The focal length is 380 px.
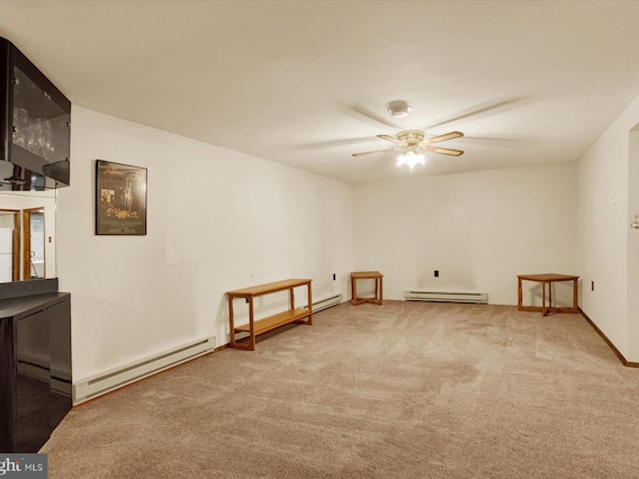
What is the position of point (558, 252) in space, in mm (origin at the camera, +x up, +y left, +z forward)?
(-216, -3986, 6205)

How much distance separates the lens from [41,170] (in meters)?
2.57

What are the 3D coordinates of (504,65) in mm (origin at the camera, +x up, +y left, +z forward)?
(1156, -1233, 2489)

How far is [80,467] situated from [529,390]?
3.16 meters

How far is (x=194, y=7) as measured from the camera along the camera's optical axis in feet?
6.11

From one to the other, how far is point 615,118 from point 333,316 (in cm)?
437

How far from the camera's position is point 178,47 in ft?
7.40

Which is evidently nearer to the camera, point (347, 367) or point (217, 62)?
point (217, 62)

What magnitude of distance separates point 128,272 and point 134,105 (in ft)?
4.87

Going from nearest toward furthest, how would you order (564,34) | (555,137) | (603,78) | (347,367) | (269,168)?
(564,34) < (603,78) < (347,367) < (555,137) < (269,168)

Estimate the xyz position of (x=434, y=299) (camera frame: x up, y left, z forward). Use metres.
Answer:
(-1.13, -2.16, 7.03)

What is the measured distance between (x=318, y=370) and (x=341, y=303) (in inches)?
142

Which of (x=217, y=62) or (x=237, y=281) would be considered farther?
(x=237, y=281)

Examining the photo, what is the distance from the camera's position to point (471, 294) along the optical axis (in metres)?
6.75

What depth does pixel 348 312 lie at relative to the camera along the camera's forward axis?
6.42m

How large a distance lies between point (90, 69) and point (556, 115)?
3899mm

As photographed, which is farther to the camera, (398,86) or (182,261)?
(182,261)

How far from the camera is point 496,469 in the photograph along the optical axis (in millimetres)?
2006

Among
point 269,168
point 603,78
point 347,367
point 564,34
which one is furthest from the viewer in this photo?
point 269,168

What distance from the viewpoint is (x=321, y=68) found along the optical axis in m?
2.53

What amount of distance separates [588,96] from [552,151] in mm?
2310

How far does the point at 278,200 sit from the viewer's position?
5679mm

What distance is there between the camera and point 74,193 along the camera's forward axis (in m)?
3.15
